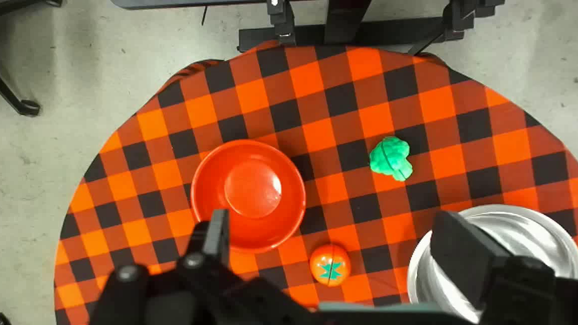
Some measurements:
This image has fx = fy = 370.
I'm curious how wide the tomato is.
Options: 3.6 centimeters | 2.3 centimeters | 5.7 centimeters | 1.4 centimeters
5.7 centimeters
What distance is the tomato from the camera at?
Options: 15.3 centimeters | 34.9 centimeters | 23.1 centimeters | 52.7 centimeters
52.7 centimeters
